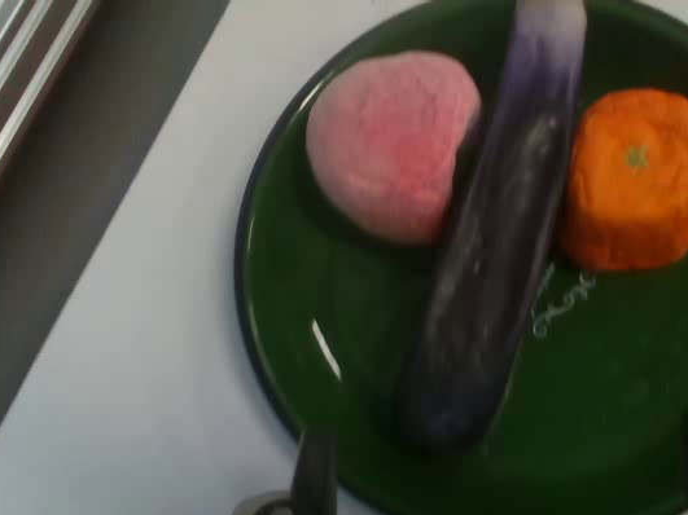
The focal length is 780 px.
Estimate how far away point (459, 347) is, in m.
0.277
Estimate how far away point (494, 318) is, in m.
0.277
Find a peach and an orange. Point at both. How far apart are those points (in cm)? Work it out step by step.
Peach: at (391, 144), depth ≈ 28.9 cm
Orange: at (631, 175), depth ≈ 28.3 cm
Difference across the image ≈ 8.7 cm
Depth difference = 28.9 − 28.3 = 0.6 cm
Distance = √(difference across the image² + depth difference²) = √(8.7² + 0.6²) = 8.7 cm
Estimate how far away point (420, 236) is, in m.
0.312
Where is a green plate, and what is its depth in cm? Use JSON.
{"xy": [359, 337], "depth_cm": 33.1}
